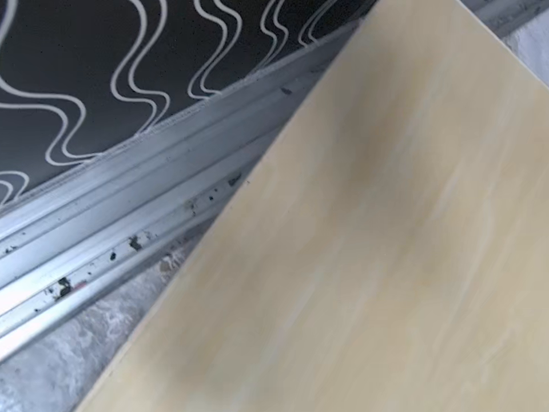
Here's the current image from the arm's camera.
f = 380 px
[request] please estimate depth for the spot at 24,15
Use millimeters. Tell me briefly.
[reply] The spot at 24,15 has a depth from the camera of 122 mm.
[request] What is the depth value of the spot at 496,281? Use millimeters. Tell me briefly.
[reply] The z-distance from the camera to the spot at 496,281 is 226 mm.
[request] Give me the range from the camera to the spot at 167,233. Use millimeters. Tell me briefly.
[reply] The distance from the camera to the spot at 167,233 is 208 mm.
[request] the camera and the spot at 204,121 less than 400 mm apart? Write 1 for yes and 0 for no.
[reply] 1
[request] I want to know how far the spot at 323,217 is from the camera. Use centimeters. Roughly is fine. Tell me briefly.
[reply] Measured from the camera, the spot at 323,217 is 21 cm away.
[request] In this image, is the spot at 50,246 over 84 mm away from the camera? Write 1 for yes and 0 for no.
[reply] 1
